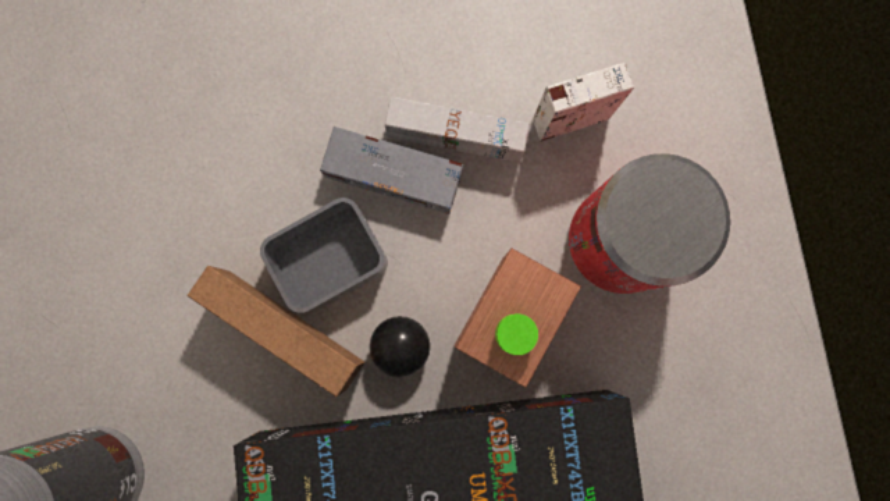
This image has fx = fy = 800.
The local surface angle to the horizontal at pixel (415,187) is 0°.
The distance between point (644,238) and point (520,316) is 8 cm.
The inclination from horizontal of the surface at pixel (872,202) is 90°.
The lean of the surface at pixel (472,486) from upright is 90°.
